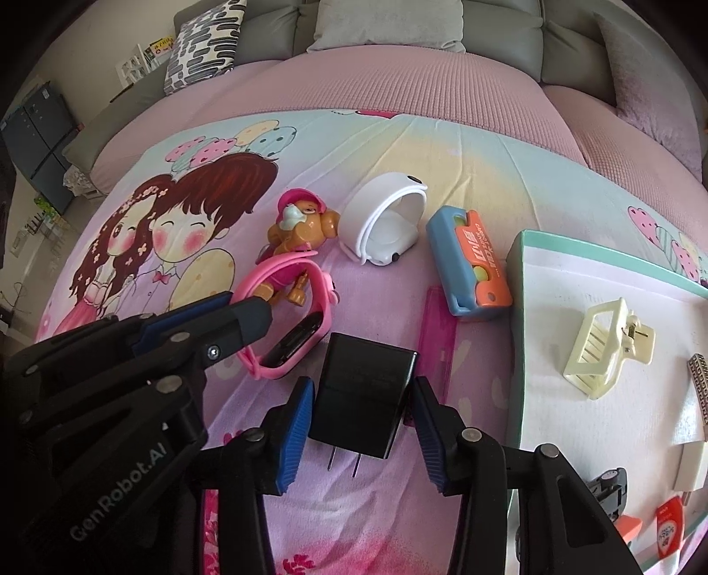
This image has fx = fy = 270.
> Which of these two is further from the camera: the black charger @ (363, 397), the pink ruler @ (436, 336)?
The pink ruler.
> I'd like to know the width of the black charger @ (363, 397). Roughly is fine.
0.04 metres.
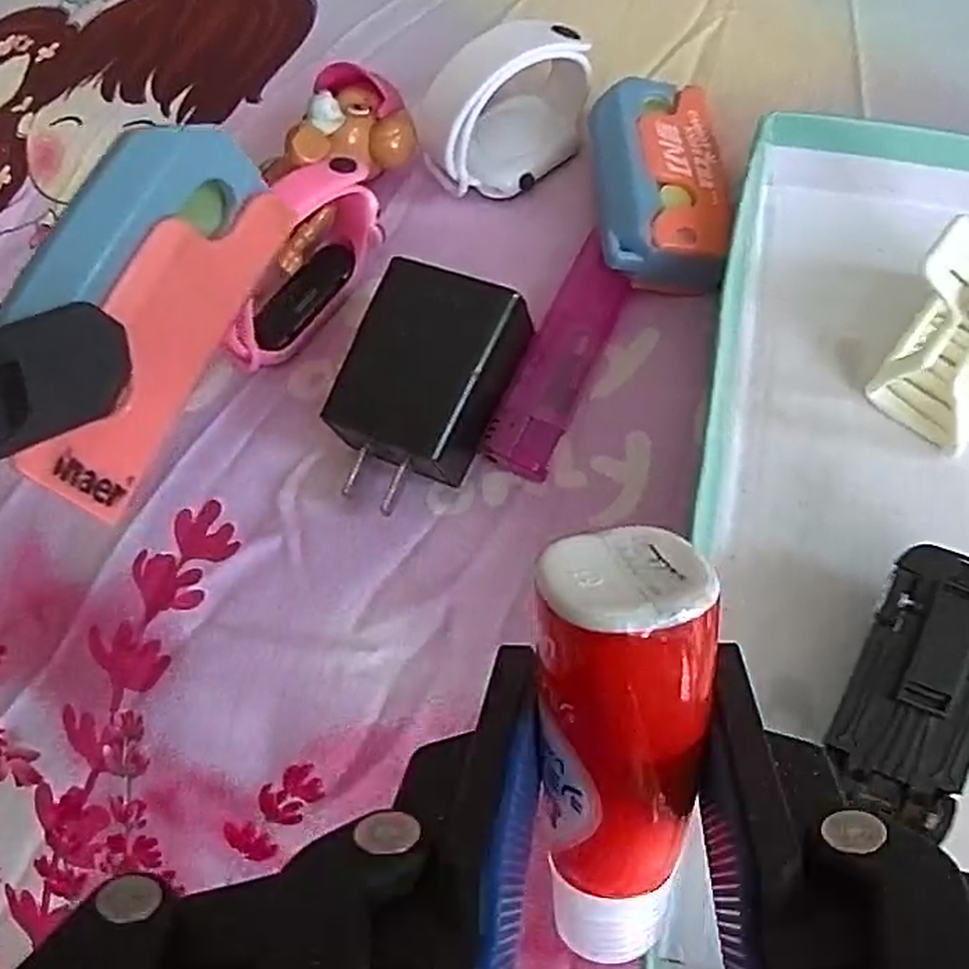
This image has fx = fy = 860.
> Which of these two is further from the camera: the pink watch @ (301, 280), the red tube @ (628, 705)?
The pink watch.
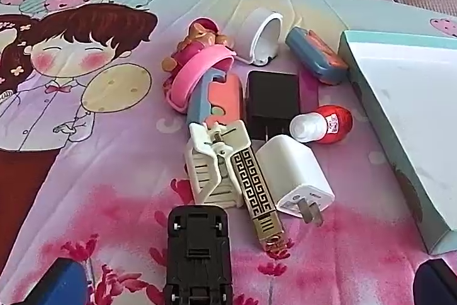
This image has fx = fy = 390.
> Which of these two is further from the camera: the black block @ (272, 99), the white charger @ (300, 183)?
The black block.
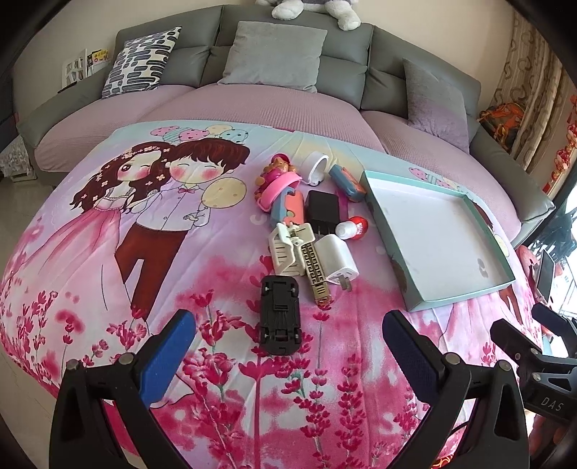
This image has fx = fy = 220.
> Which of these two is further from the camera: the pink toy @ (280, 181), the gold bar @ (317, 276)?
The pink toy.
